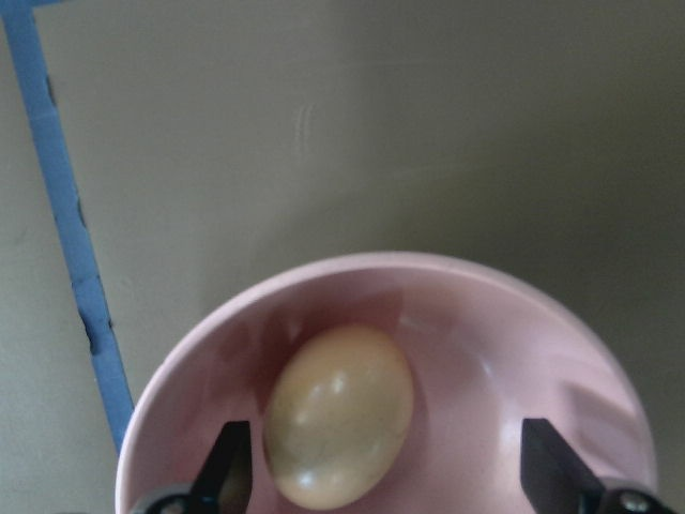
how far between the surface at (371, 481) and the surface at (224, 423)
About 47 millimetres apart.
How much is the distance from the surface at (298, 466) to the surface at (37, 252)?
Estimated: 111 millimetres.
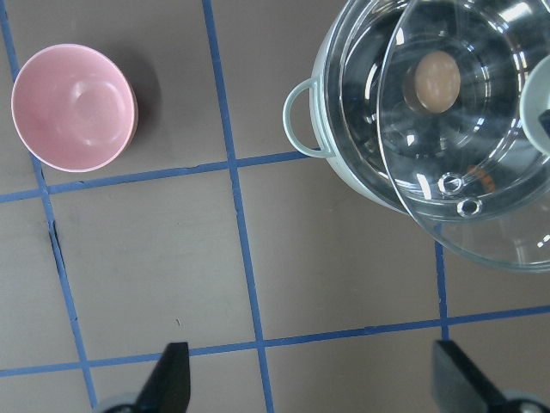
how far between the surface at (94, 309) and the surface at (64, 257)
About 77 millimetres apart.
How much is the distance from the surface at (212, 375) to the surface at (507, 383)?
Estimated: 388 millimetres.
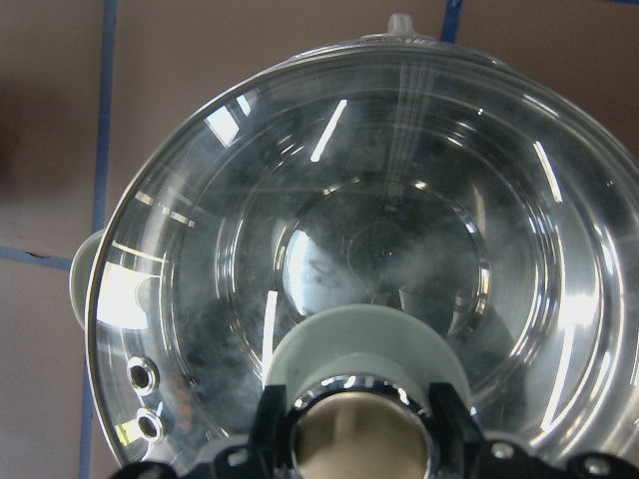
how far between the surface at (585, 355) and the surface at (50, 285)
About 382 millimetres apart.
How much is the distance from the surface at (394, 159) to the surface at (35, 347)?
Estimated: 341 millimetres.
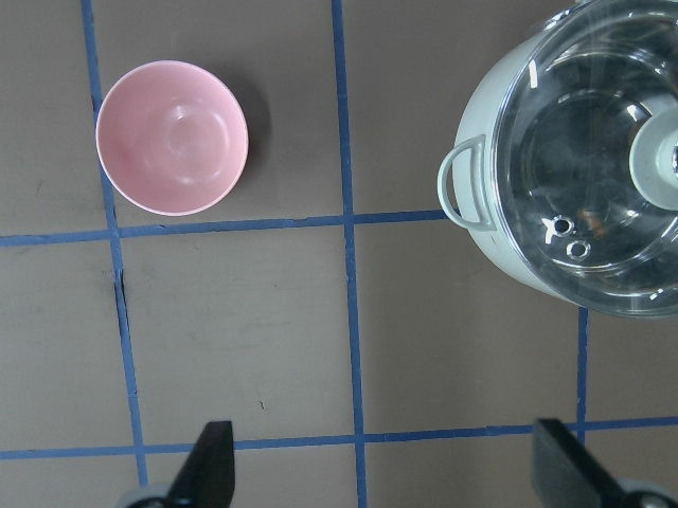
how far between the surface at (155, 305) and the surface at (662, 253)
About 473 millimetres apart.
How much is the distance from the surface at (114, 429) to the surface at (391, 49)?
Estimated: 489 millimetres.
